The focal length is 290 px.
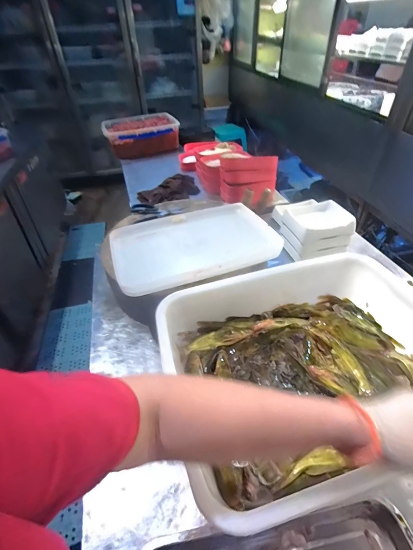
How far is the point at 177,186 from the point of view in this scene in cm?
111.4

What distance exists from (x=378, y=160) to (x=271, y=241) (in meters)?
1.063

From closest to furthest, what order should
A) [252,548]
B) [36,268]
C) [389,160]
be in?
[252,548], [389,160], [36,268]

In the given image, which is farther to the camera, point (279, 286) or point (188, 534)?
point (279, 286)

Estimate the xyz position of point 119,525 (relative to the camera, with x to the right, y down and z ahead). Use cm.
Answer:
(-20.1, 58.3, 68.0)

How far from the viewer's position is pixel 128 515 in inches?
27.37

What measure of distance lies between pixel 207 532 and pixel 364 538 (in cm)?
20.1

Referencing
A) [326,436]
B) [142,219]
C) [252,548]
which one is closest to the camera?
[326,436]

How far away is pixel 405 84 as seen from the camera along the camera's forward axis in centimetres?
110.7

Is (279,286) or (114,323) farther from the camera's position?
(114,323)

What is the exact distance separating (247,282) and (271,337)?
116mm

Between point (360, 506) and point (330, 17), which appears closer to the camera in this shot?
point (360, 506)

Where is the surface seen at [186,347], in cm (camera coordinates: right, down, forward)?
(-3.7, 13.4, 54.1)

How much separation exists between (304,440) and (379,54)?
2012 mm

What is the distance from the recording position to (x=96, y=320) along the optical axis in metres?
0.675

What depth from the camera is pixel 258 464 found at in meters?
0.410

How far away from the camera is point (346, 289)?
631mm

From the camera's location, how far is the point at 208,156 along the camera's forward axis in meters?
1.186

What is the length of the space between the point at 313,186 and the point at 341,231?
1.457 m

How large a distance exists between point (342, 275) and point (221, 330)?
0.910ft

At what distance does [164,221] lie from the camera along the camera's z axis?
0.753 meters

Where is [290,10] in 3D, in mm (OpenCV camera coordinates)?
(531, -1676, 1852)

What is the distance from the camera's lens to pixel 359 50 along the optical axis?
1706 mm
